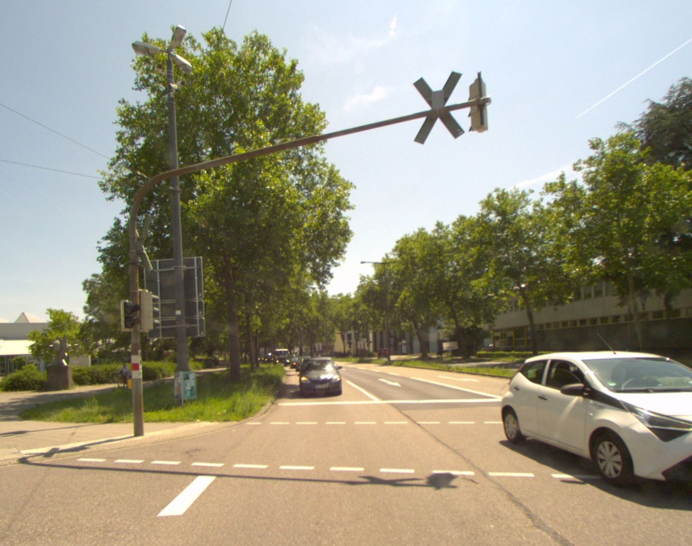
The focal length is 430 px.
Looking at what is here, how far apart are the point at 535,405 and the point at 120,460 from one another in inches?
266

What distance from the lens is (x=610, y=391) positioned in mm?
6218

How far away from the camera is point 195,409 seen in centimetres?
1203

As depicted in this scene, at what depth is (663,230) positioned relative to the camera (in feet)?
80.4

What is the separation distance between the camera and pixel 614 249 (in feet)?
83.7

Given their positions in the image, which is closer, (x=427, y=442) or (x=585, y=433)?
(x=585, y=433)

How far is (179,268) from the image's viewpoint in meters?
13.7

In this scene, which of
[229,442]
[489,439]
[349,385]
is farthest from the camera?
[349,385]

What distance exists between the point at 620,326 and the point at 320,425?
1571 inches

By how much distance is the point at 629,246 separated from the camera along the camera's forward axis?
25.7 metres

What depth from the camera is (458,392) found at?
16225 mm

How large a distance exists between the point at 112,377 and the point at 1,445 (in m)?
21.9

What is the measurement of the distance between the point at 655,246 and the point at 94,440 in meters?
27.0

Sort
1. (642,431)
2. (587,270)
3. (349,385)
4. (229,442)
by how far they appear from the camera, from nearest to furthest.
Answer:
(642,431) → (229,442) → (349,385) → (587,270)

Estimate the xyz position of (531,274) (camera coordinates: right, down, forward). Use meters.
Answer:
(13.37, 0.35, 32.62)

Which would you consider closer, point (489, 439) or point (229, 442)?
point (489, 439)

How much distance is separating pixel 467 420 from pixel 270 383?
1297 cm

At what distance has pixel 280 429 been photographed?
9.59 metres

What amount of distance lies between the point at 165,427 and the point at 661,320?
131ft

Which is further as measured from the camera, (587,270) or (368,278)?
(368,278)

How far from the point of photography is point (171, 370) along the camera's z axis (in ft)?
116

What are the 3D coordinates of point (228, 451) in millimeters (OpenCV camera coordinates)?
(-2153, 3220, 7289)

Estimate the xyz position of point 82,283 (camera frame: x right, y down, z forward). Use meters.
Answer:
(-25.96, 1.07, 41.66)
